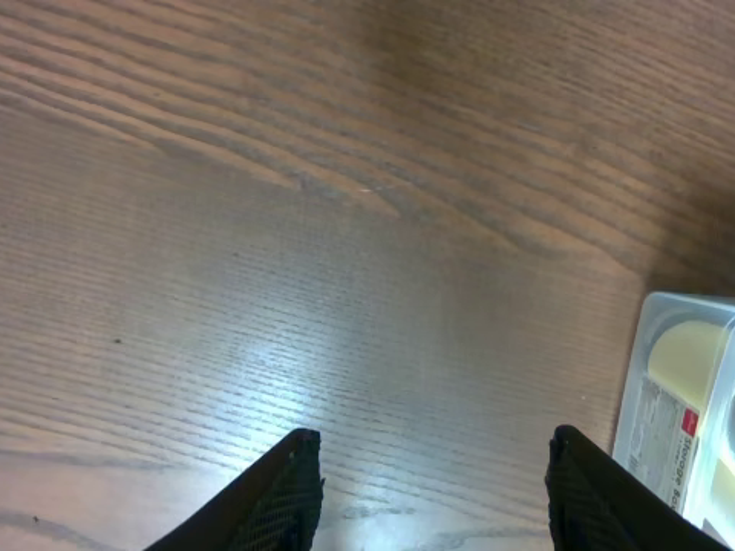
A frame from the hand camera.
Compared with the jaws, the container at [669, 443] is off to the right.
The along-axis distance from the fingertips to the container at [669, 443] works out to 5 in.
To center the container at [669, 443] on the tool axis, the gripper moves 5 in to the right and 5 in down.
